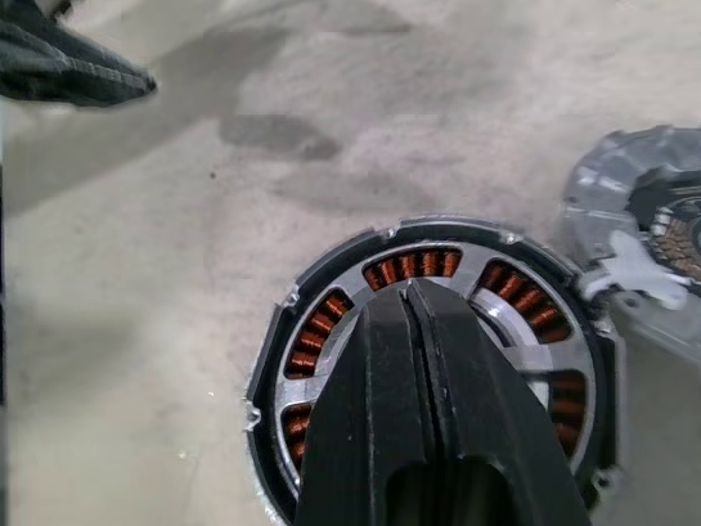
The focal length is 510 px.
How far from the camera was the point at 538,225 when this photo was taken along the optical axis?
16.9cm

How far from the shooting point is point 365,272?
150 mm

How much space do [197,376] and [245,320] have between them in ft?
0.08

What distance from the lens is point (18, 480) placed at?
17.6 centimetres

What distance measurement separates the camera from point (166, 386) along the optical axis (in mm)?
178

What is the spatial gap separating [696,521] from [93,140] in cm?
29.3

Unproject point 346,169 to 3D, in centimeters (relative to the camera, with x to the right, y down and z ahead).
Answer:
(-0.1, -3.8, 20.8)

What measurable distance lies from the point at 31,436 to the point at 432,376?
0.581 feet

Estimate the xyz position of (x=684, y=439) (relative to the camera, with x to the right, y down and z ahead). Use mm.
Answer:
(85, 45, 126)

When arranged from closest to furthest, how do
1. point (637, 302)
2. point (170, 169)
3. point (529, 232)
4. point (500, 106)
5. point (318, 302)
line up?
point (637, 302)
point (318, 302)
point (529, 232)
point (500, 106)
point (170, 169)

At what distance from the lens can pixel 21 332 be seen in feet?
0.70

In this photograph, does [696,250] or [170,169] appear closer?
[696,250]

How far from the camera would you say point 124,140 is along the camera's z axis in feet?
0.85

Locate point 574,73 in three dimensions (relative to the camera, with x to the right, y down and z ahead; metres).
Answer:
(0.090, -0.076, 0.199)

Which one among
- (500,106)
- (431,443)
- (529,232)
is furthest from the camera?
(500,106)

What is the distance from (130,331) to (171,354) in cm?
2.3

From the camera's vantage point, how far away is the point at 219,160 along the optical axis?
9.15 inches

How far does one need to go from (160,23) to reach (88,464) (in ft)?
0.85

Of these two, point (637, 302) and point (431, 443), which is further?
point (637, 302)

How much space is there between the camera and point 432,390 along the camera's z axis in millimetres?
67

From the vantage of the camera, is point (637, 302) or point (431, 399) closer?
point (431, 399)

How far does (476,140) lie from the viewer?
196 mm

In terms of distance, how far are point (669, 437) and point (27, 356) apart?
22.5 cm
